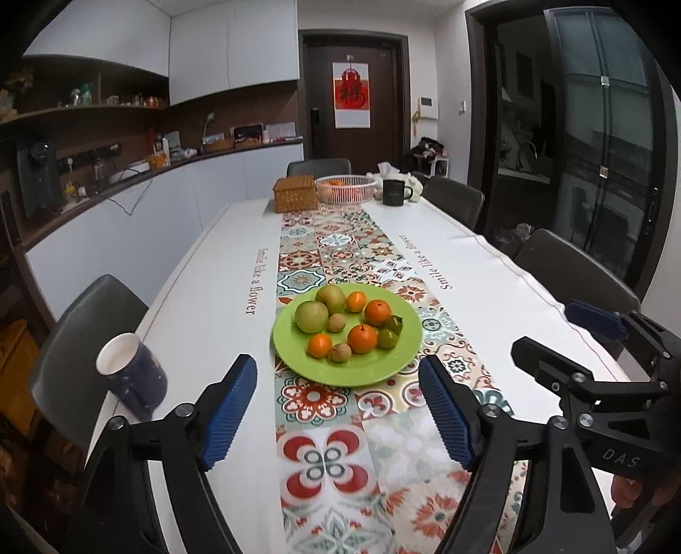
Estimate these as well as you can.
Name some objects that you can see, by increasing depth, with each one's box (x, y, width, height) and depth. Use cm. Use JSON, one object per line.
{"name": "dark blue mug", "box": [96, 333, 71, 88], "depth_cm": 23.2}
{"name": "orange tangerine", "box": [307, 333, 25, 25], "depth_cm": 33.7}
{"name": "small green fruit", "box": [378, 328, 21, 21], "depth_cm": 34.6}
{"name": "green plate", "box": [273, 283, 149, 104], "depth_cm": 35.9}
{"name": "small green fruit", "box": [383, 315, 20, 20], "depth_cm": 36.6}
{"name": "orange tangerine", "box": [346, 291, 21, 22], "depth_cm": 41.5}
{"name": "black chair", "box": [423, 176, 61, 54], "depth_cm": 81.6}
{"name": "brown wicker basket", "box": [273, 175, 46, 38], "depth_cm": 88.9}
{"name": "black mug", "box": [383, 179, 30, 28], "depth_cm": 91.8}
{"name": "white plastic basket", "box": [316, 175, 61, 29], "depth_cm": 93.6}
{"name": "black chair", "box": [286, 159, 66, 20], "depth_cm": 133.3}

